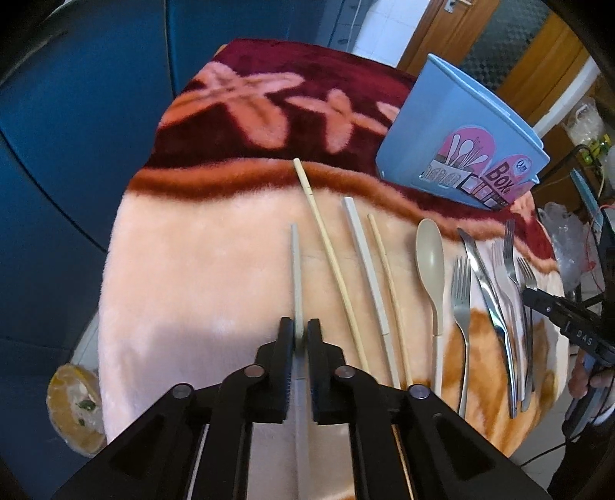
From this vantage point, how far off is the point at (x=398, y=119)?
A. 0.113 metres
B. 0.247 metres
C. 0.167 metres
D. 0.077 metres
C
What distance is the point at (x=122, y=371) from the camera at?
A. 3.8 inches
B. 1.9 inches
A
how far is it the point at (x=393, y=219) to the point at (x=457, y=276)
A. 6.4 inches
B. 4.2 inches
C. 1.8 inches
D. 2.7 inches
D
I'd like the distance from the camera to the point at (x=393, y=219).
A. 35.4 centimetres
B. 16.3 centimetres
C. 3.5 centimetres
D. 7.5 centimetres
B
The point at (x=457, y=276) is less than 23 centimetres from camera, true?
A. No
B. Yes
B
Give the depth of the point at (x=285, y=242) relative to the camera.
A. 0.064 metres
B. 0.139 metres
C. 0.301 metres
B
